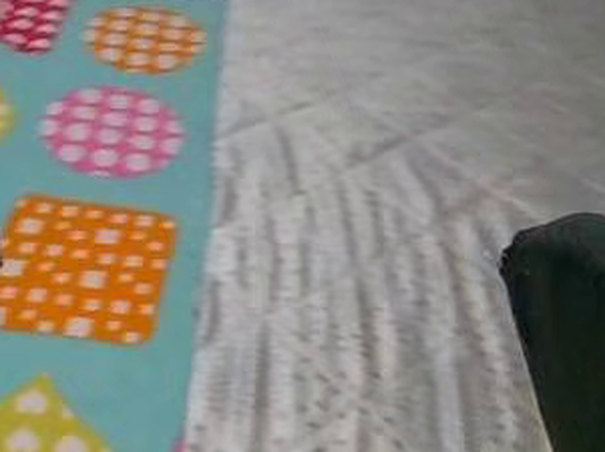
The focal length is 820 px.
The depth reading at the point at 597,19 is 1122 mm.
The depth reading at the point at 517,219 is 777 mm.
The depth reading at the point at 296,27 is 953 mm.
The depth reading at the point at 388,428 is 579 mm.
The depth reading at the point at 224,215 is 699 mm.
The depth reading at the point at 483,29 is 1036 mm.
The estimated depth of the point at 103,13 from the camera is 884 mm.
